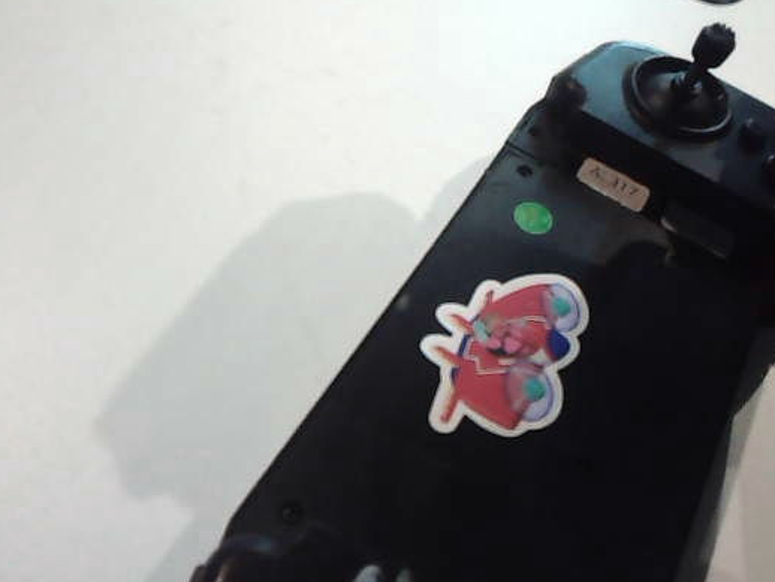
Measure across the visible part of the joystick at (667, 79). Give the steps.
Physical span ≈ 2.6 cm
Endpoints: (630, 78), (720, 82)
Span in the image = √((720 - 630)² + (82 - 78)²) = 90 px
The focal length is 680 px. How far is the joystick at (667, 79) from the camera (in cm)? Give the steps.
Depth = focal length · physical span / span in the image = 680 · 2.6 / 90 = 19.6 cm
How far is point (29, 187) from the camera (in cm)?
16.5
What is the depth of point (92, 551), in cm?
13.7
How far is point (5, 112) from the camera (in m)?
0.17
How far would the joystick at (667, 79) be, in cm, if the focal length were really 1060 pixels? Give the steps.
Depth = focal length · physical span / span in the image = 1060 · 2.6 / 90 = 30.6 cm
